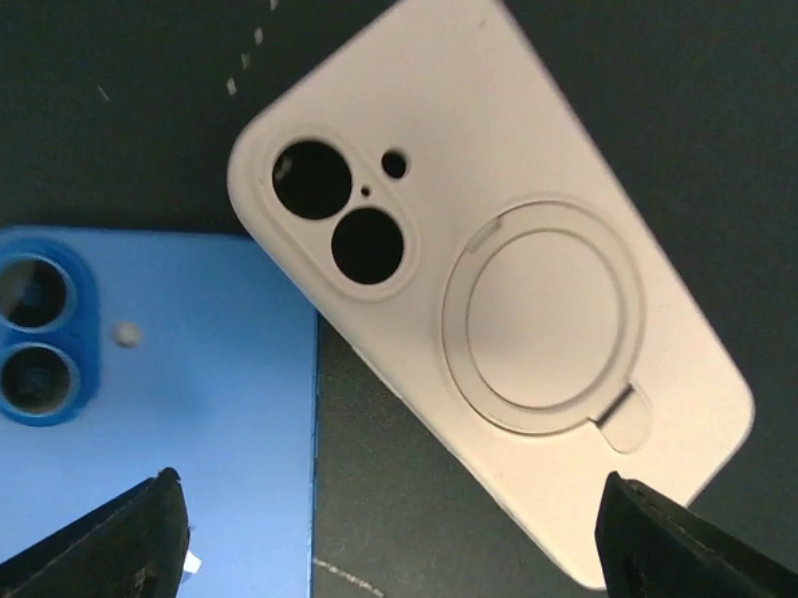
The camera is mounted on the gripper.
The axial distance from the jaws to the white phone case at 535,325 is 43mm.
The axial distance from the jaws to the blue case at 209,398 is 27mm.
In the plane normal to the approach direction, the tool must move to align with the white phone case at 535,325 by 34mm right and 16mm up.
Lining my fingers up with the blue case at 209,398 takes a sideways move of 41mm left.
